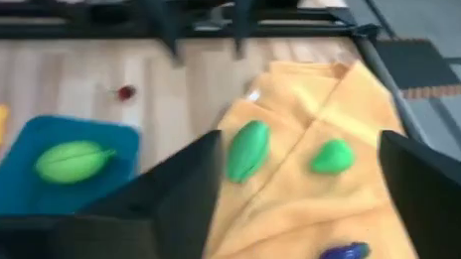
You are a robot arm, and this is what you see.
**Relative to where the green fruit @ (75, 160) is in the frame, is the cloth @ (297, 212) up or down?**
down

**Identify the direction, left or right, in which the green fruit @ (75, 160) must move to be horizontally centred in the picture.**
right

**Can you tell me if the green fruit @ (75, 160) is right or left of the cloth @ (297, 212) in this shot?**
left

